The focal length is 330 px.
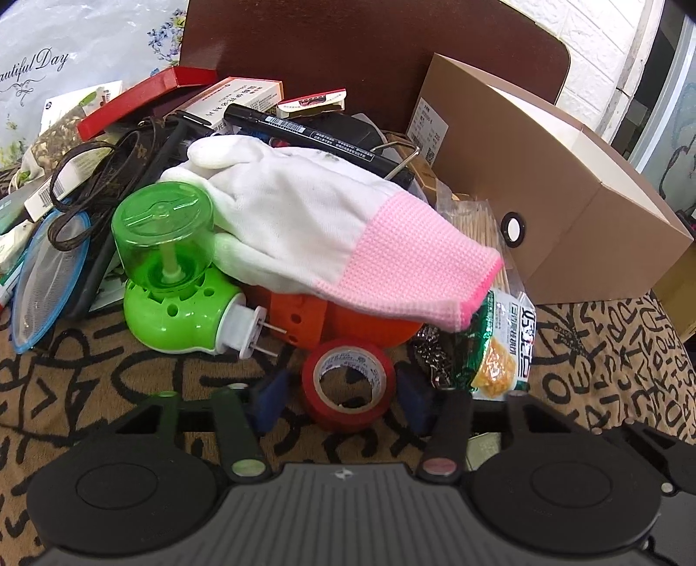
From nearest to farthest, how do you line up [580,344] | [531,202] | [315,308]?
[315,308], [531,202], [580,344]

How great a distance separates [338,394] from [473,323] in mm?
78

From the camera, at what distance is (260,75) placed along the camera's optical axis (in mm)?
281

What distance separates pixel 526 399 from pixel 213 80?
13.94 inches

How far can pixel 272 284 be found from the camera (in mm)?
135

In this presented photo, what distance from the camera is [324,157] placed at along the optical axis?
136mm

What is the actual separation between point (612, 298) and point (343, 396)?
317mm

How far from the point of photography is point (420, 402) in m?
0.102

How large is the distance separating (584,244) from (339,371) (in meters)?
0.177

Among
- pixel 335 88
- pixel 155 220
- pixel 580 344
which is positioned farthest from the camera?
pixel 335 88

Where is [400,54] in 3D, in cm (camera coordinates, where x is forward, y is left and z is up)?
(28.4, -6.4, 26.9)

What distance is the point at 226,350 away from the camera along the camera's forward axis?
0.529 ft

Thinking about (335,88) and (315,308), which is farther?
(335,88)

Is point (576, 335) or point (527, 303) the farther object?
point (576, 335)

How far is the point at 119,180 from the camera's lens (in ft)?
0.389

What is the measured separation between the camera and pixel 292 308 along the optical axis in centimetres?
15.7

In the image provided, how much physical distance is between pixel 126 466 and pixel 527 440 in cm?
9.2

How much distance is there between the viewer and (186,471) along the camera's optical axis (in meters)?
0.054

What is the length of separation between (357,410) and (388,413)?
1.07 inches

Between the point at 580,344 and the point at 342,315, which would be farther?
the point at 580,344

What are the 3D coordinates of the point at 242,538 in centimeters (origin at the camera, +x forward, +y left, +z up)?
(4.0, 1.7, -4.0)

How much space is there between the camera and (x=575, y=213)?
149mm

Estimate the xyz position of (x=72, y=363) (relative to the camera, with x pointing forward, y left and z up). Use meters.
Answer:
(0.127, 0.147, -0.037)
